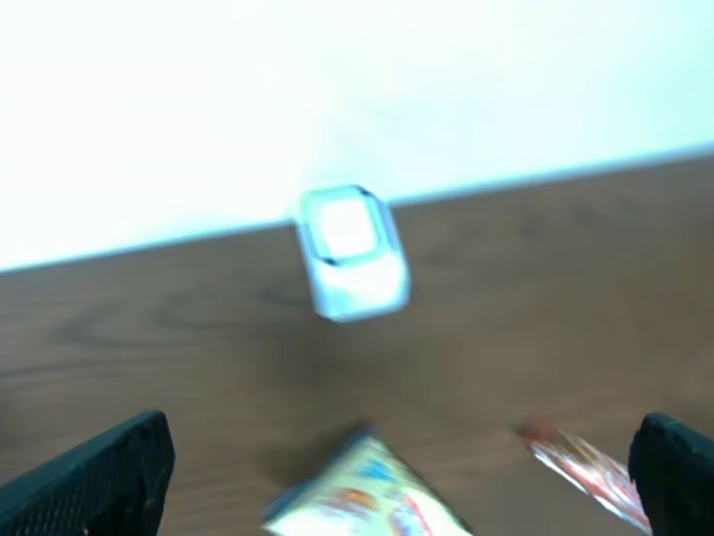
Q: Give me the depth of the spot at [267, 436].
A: That's 0.439 metres.
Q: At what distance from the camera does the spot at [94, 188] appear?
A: I'd estimate 0.495 metres.
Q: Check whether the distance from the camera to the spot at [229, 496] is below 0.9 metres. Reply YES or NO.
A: YES
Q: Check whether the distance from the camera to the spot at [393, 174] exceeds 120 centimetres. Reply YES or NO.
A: NO
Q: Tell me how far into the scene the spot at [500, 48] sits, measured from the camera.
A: I'd say 0.490 metres.
